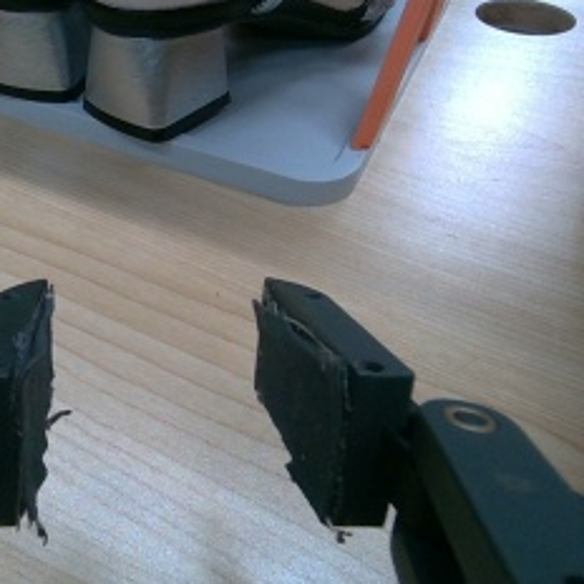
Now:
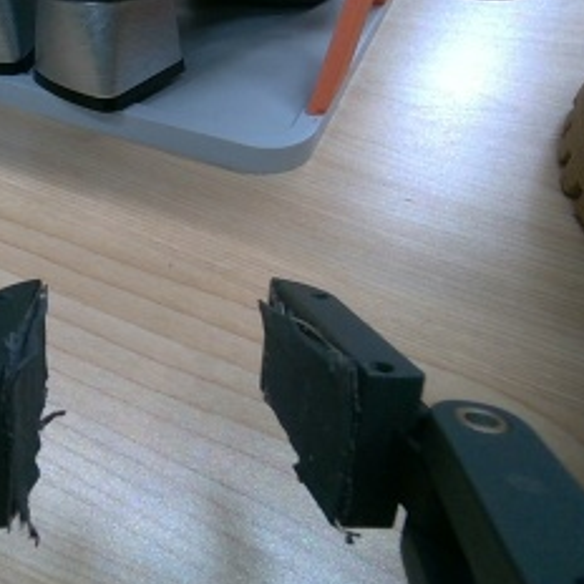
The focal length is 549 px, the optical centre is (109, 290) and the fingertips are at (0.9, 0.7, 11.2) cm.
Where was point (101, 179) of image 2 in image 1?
[149, 208]
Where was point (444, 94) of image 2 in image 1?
[486, 130]
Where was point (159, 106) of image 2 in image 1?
[206, 137]
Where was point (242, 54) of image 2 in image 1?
[286, 86]
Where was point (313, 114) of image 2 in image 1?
[357, 149]
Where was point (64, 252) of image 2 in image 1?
[113, 278]
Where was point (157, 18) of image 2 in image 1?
[207, 54]
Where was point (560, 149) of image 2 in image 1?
out of view
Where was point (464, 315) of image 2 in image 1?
[510, 353]
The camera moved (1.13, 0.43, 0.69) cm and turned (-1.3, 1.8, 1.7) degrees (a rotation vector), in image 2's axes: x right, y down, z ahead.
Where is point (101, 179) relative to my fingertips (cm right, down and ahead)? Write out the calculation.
In image 1: (149, 208)
Lens distortion: small
With the camera's turn undone = (149, 208) rotated by (1.3, -1.8, -1.7) degrees = (129, 194)
Shift in x = 129 - 101 = 28 px
Pixels from centre = 129 - 109 = 20 px
Depth = (focal length · move right - pixels from centre · move ahead) / shift = (549 · 1.13 - 20 · 0.69) / 28 = (620.37 - 13.8) / 28 = 606.57 / 28 = 21.7 cm
Right of the camera = (x - centre x) · depth / focal length = (101 - 109) · 21.7 / 549 = -0.3 cm
Down from the camera = (y - centre y) · depth / focal length = (179 - 290) · 21.7 / 549 = -4.4 cm
From the fingertips = (right, down, depth) - fingertips = (-0.3, -4.4, 21.7) - (0.9, 0.7, 11.2) = (-1.2, -5.1, 10.5) cm
Between the fingers? no
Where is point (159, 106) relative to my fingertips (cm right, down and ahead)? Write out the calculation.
In image 1: (206, 137)
Lens distortion: small
With the camera's turn undone = (206, 137) rotated by (1.3, -1.8, -1.7) degrees = (184, 122)
Shift in x = 184 - 159 = 25 px
Pixels from centre = 184 - 109 = 75 px
Depth = (focal length · move right - pixels from centre · move ahead) / shift = (549 · 1.13 - 75 · 0.69) / 25 = (620.37 - 51.75) / 25 = 568.62 / 25 = 22.7 cm
Right of the camera = (x - centre x) · depth / focal length = (159 - 109) · 22.7 / 549 = 2.1 cm
Down from the camera = (y - centre y) · depth / focal length = (106 - 290) · 22.7 / 549 = -7.6 cm
From the fingertips = (right, down, depth) - fingertips = (2.1, -7.6, 22.7) - (0.9, 0.7, 11.2) = (1.2, -8.3, 11.5) cm
Between the fingers? no
